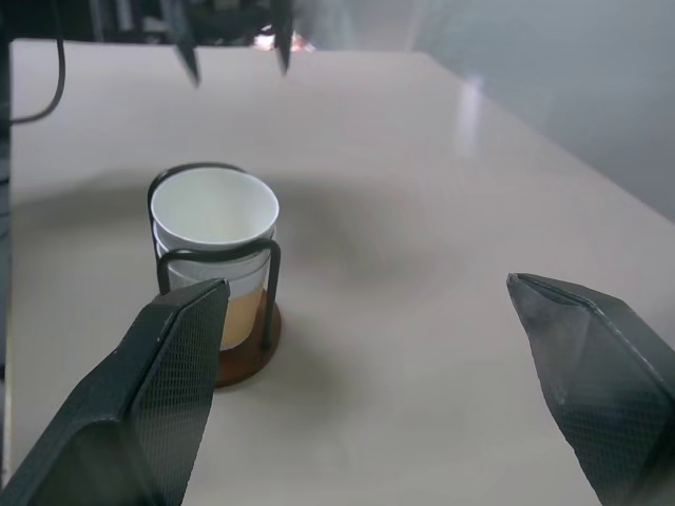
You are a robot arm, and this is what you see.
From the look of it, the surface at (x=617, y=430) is 66 millimeters from the camera.
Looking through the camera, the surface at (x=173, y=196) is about 243 millimeters away.
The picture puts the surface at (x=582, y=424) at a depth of 74 millimeters.
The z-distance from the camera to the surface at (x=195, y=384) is 78 millimeters.
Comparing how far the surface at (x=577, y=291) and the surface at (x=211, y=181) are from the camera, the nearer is the surface at (x=577, y=291).
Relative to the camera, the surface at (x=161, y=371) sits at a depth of 65 millimeters.
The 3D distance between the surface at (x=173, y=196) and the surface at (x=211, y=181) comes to 27 millimeters.
